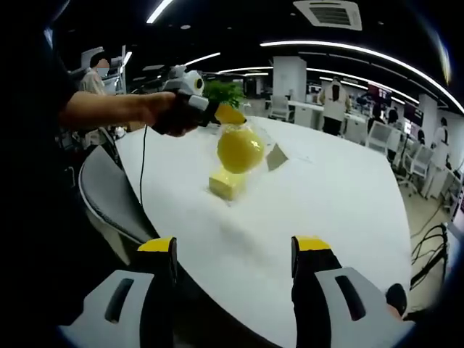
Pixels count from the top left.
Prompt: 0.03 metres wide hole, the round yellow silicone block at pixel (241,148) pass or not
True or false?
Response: False.

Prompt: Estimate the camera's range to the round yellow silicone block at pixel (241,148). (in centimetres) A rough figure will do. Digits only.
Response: 24

